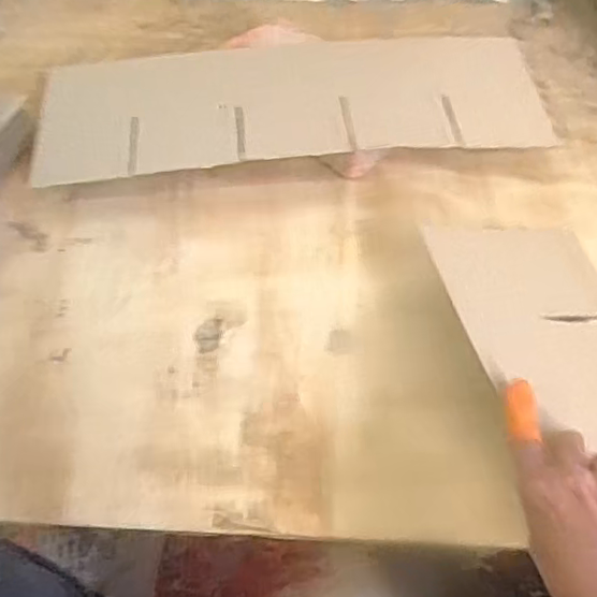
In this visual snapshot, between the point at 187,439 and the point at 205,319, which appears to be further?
the point at 205,319

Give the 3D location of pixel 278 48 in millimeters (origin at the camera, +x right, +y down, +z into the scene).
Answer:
(-24, -302, 761)

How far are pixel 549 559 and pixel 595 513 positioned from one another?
40mm

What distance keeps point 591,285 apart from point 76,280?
1.740ft

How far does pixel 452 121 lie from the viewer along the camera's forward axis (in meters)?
0.71

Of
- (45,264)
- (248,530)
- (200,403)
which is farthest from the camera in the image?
(45,264)

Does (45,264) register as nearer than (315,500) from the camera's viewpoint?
No

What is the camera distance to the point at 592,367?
1.900 ft

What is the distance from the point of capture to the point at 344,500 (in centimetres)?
53.6

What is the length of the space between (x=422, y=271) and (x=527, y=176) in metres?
0.20

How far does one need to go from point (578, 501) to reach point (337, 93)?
504 millimetres

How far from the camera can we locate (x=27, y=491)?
1.760 feet

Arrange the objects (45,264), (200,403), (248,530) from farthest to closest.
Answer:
(45,264) > (200,403) > (248,530)

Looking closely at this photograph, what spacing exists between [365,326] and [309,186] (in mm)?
198

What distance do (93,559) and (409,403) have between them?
1.112 feet

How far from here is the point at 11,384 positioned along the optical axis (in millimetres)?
593

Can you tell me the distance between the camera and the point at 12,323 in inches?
24.54

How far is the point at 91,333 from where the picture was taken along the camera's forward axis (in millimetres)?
618

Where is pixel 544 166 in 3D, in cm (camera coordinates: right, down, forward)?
(29.1, -15.6, 74.4)

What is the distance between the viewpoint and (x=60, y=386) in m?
0.59

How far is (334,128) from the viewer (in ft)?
2.27

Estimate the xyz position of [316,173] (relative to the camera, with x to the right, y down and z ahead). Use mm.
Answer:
(21, -147, 738)

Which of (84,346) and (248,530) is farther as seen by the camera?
(84,346)
